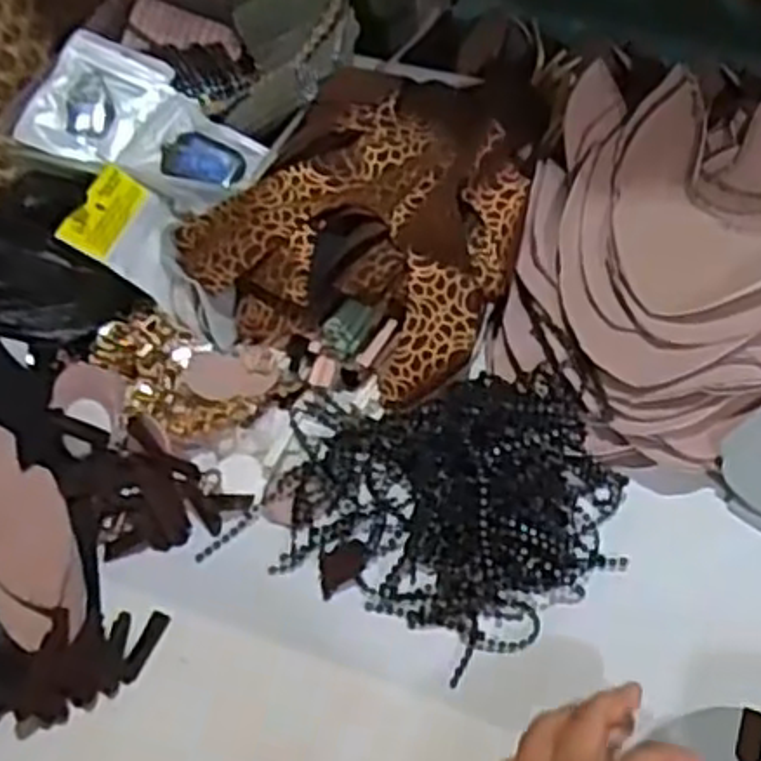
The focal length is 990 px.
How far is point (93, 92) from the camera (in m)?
0.67
